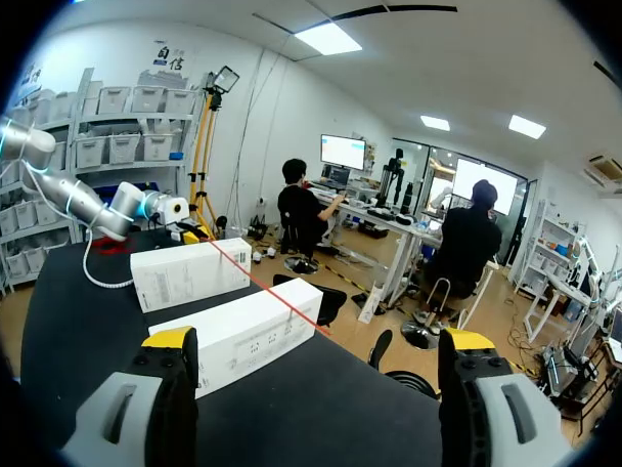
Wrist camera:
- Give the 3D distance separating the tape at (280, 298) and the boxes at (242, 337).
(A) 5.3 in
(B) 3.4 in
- B
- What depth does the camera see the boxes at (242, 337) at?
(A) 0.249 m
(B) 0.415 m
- A
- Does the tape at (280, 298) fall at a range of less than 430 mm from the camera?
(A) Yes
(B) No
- A
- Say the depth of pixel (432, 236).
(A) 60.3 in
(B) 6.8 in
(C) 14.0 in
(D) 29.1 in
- A
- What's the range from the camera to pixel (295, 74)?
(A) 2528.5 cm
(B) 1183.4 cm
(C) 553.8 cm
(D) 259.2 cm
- D
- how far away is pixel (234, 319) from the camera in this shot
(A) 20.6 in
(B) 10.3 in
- B
